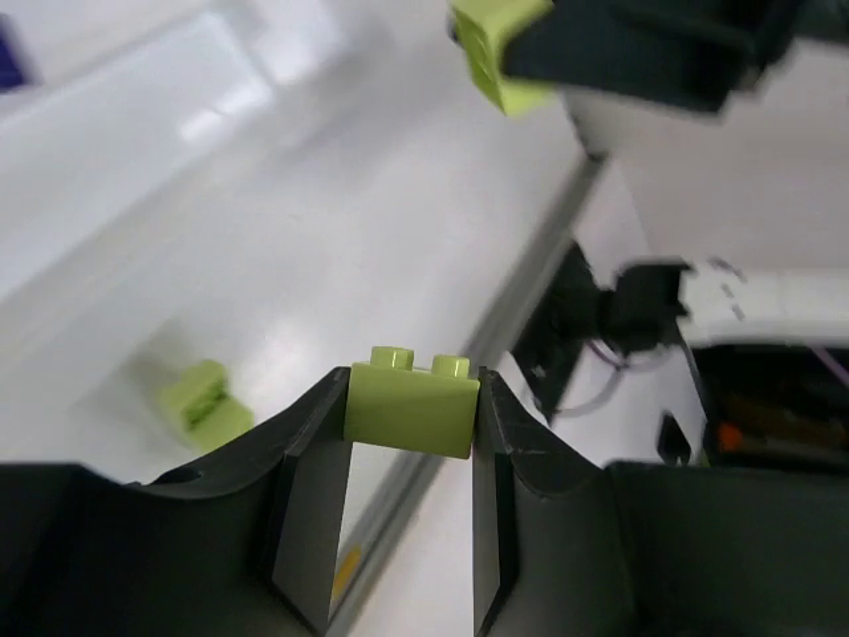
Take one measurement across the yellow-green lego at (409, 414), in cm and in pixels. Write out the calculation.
True span ≈ 1.9 cm
Edges: (405, 448), (416, 370)
Span in pixels = √((416 − 405)² + (448 − 370)²) = 79 px
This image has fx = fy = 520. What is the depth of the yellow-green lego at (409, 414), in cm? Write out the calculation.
Depth = focal length × true span / span in pixels = 520 × 1.9 / 79 = 12.5 cm
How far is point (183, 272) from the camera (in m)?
0.30
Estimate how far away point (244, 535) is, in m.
0.06
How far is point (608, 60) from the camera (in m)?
0.17
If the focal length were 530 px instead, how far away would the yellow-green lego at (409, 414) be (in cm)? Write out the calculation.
Depth = focal length × true span / span in pixels = 530 × 1.9 / 79 = 12.7 cm
